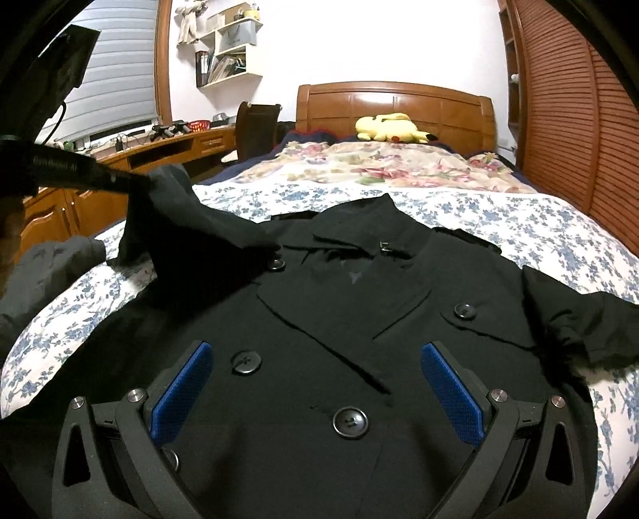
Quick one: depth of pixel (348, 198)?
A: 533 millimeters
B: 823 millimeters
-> A
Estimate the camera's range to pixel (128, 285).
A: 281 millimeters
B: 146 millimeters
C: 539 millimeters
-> A
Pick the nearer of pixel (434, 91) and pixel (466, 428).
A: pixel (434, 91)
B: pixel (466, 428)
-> B
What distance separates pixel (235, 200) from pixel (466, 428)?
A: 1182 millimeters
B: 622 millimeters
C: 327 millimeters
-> B
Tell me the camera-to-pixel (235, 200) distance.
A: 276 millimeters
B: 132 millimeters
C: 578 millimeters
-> C
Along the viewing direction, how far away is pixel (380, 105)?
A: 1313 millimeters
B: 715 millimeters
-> A
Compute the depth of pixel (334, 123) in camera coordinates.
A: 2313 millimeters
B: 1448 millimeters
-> B
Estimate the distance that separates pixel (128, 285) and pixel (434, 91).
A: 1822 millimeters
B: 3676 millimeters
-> A
